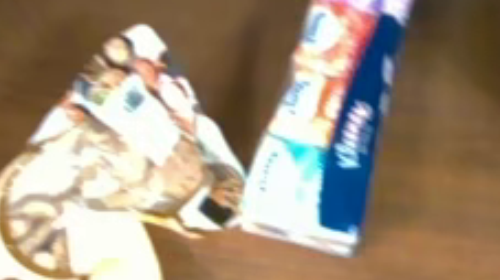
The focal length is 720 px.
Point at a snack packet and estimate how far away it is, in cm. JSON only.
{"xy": [311, 168], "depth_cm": 44.0}
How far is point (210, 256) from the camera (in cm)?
47.3
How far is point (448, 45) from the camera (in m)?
0.55
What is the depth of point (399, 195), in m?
0.50
